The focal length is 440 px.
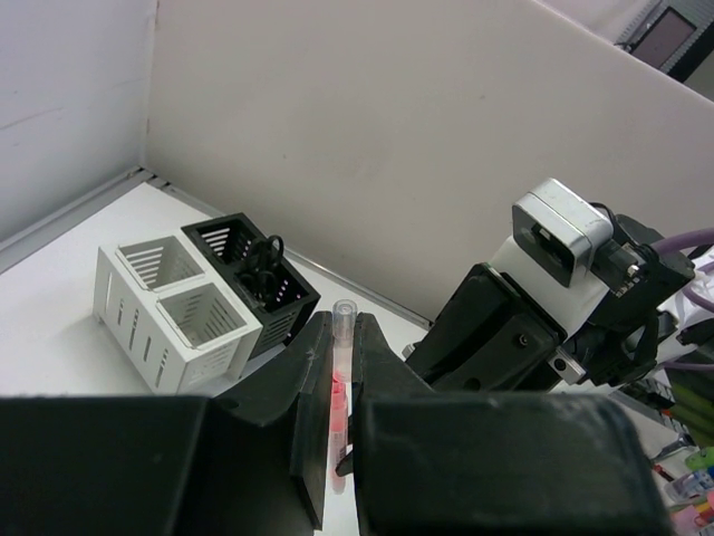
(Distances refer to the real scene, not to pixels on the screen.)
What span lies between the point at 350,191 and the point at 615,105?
0.44 m

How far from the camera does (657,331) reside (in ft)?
1.05

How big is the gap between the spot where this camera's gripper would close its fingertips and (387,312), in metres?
0.71

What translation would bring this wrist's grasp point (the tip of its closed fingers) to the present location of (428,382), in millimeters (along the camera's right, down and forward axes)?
(42, 41, 82)

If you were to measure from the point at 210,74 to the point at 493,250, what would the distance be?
0.60 m

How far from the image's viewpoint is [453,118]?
0.70m

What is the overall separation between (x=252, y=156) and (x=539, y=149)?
1.660ft

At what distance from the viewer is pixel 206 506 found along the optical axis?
40 millimetres

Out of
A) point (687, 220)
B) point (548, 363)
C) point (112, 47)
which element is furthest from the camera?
point (687, 220)

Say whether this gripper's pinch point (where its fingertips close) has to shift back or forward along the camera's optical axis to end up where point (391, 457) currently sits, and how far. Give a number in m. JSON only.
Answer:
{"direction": "back", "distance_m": 0.115}

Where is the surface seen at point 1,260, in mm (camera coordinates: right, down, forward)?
(-490, -18, 589)

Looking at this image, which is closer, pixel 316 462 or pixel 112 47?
pixel 316 462

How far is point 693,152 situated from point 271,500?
81.2 centimetres

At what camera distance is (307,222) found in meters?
0.88

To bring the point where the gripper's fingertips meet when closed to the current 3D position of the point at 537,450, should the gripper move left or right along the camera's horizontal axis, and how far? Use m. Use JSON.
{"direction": "right", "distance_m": 0.019}

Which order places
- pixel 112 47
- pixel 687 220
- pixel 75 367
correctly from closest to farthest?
1. pixel 75 367
2. pixel 112 47
3. pixel 687 220

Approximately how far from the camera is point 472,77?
659 mm

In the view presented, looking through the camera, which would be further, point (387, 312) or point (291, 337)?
point (387, 312)

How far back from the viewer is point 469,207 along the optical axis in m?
0.78

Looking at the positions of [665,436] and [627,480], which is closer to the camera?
[627,480]

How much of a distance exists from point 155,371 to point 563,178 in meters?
0.67

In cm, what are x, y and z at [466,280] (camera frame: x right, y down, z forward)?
(5.8, 0.4, 23.6)

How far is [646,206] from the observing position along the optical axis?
2.337 ft

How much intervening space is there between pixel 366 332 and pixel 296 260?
752 mm

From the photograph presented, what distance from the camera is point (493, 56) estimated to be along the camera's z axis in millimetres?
635

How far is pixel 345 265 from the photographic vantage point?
0.92m

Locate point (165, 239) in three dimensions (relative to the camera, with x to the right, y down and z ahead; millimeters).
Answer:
(-253, -44, 565)
